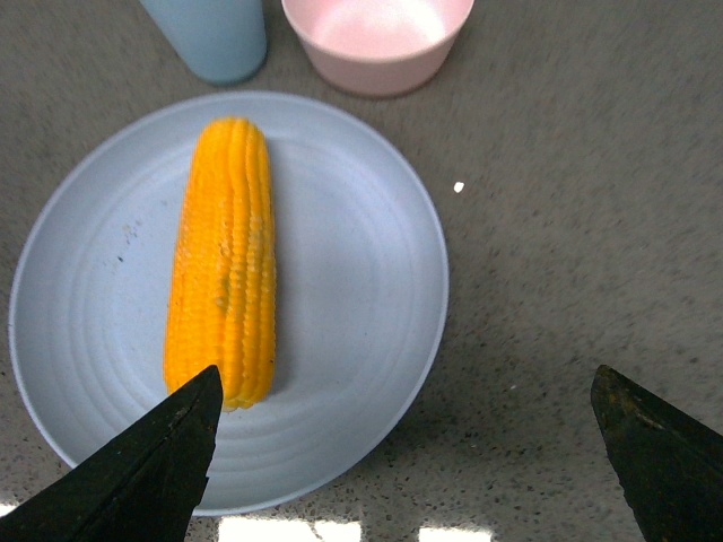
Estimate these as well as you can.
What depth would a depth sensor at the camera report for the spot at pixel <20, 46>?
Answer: Around 32.3 centimetres.
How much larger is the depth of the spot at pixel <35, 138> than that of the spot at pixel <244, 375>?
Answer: That's about 9.9 centimetres.
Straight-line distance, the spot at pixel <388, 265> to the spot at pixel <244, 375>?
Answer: I get 9.6 centimetres.
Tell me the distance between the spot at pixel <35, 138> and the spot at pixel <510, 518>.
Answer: The distance is about 36.5 centimetres.
